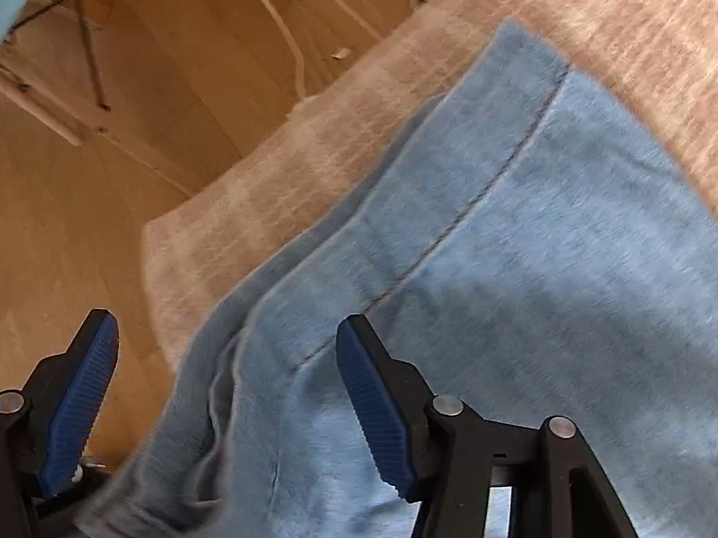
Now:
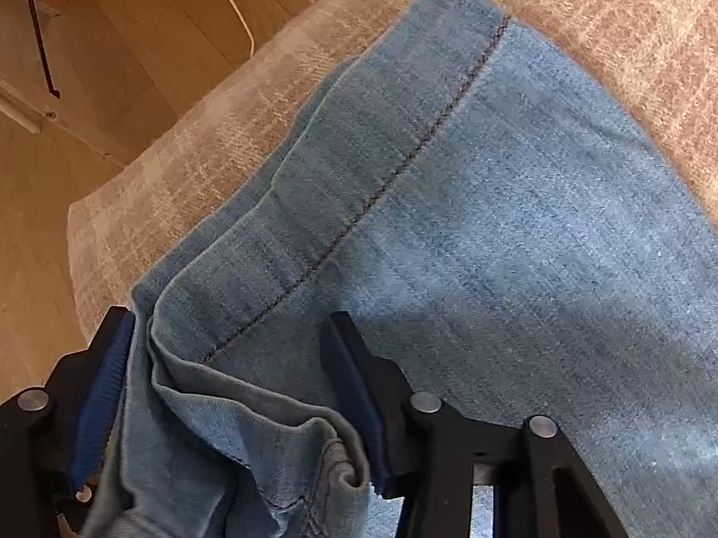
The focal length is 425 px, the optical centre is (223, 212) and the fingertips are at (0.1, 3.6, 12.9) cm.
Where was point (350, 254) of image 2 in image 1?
[432, 270]
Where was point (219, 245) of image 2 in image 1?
[310, 261]
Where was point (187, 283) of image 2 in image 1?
[281, 296]
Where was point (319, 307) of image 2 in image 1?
[401, 317]
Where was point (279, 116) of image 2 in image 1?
[365, 146]
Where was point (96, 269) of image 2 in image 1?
[180, 285]
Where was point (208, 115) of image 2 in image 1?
[293, 142]
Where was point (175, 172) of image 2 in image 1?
[264, 194]
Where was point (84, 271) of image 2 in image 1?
[166, 286]
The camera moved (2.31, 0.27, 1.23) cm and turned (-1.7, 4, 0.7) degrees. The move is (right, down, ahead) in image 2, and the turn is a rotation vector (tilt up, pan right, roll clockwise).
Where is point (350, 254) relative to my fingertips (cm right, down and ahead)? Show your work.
Match in image 1: (432, 270)
Lens distortion: too large to triangulate
Depth by eye ≈ 11.1 cm
Right of the camera = (x - centre x) * depth / focal length = (350 - 223) * 11.1 / 425 = 3.3 cm
Down from the camera = (y - centre y) * depth / focal length = (254 - 212) * 11.1 / 425 = 1.1 cm
Offset = (right, down, depth) - fingertips = (3.3, 1.1, 11.1) - (0.1, 3.6, 12.9) = (3.2, -2.5, -1.8) cm
Is that point where the fingertips would close? no
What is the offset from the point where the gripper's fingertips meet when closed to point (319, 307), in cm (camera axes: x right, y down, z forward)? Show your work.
Match in image 1: (401, 317)
Lens distortion: too large to triangulate
Depth by eye ≈ 11.5 cm
Right of the camera ≈ 2.7 cm
Down from the camera ≈ 2.7 cm
Offset = (right, down, depth) - fingertips = (2.7, 2.7, 11.5) - (0.1, 3.6, 12.9) = (2.6, -0.9, -1.4) cm
Is that point where the fingertips would close? maybe
